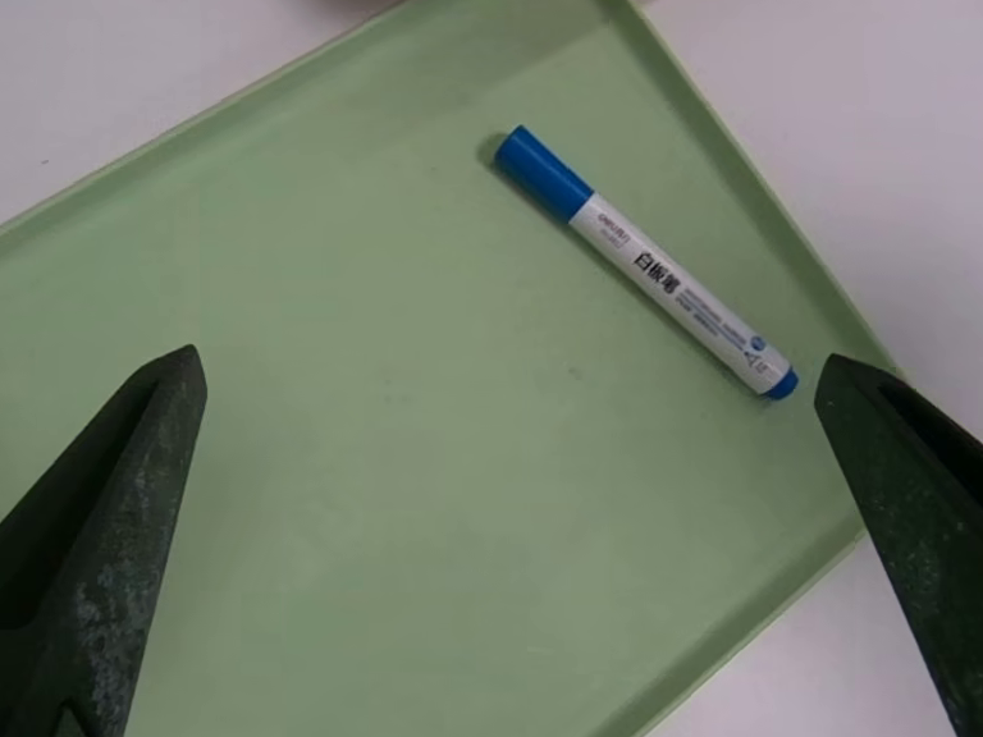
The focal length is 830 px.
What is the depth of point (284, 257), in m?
0.302
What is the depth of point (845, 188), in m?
0.350
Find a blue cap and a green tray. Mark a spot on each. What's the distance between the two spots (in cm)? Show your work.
Blue cap: at (527, 163), depth ~ 30.8 cm
Green tray: at (511, 511), depth ~ 30.2 cm
Offset across the image ~ 12.9 cm
Depth offset = 30.8 - 30.2 = 0.6 cm
Straight-line distance = sqrt(offset across the image**2 + depth offset**2) = sqrt(12.9**2 + 0.6**2) = 12.9 cm
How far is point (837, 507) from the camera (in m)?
0.325
